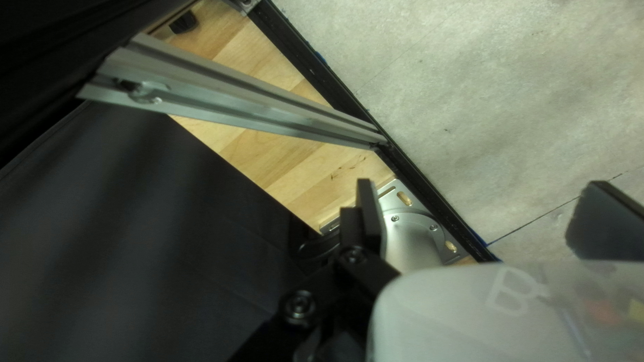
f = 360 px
distance from the spot at pixel (475,309) to the metal bar at (234,100): 130 mm
the metal bar at (234,100) depth estimate: 162 mm
the spot at pixel (352,63) camera distance: 347 mm
the spot at pixel (442,20) vs the spot at pixel (206,204) farther: the spot at pixel (206,204)
measured depth of the spot at pixel (440,203): 453 mm
